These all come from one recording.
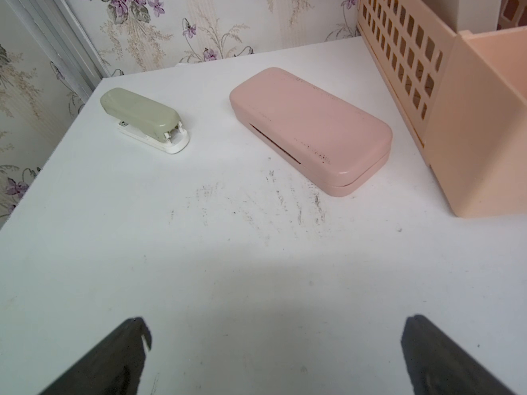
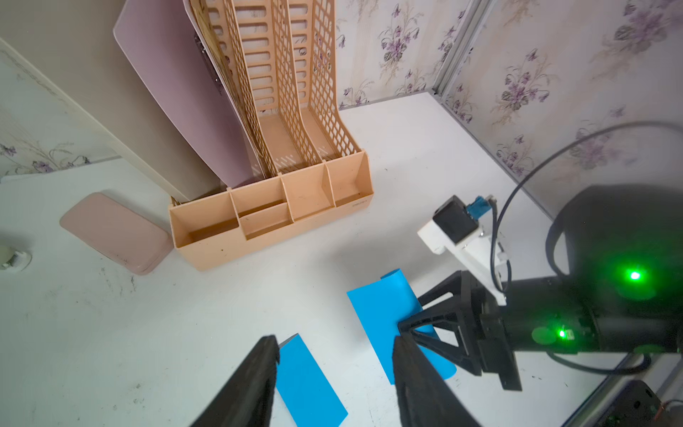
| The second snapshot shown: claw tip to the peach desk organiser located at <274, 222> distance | 33.5 centimetres |
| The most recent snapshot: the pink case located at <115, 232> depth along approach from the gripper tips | 25.6 centimetres |
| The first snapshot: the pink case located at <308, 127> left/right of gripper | Right |
